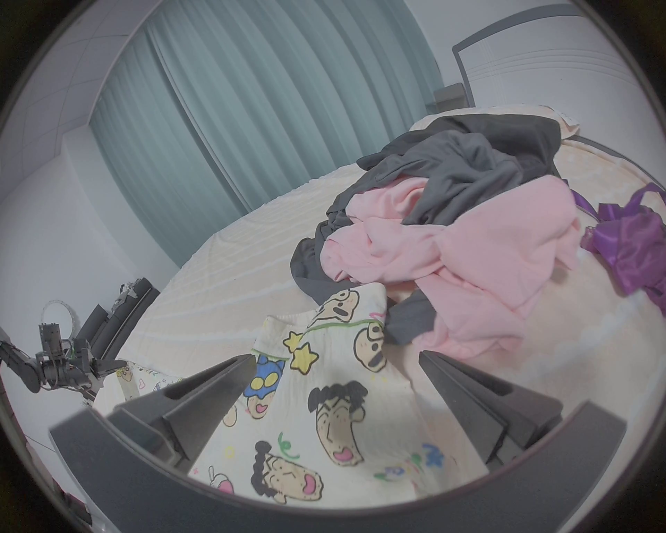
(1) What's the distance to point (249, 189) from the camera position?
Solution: about 1318 millimetres
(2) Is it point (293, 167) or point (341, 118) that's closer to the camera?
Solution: point (341, 118)
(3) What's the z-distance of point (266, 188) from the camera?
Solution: about 1311 millimetres
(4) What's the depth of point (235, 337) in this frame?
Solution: about 221 millimetres
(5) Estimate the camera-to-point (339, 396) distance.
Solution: about 104 millimetres
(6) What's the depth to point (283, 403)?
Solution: about 117 millimetres
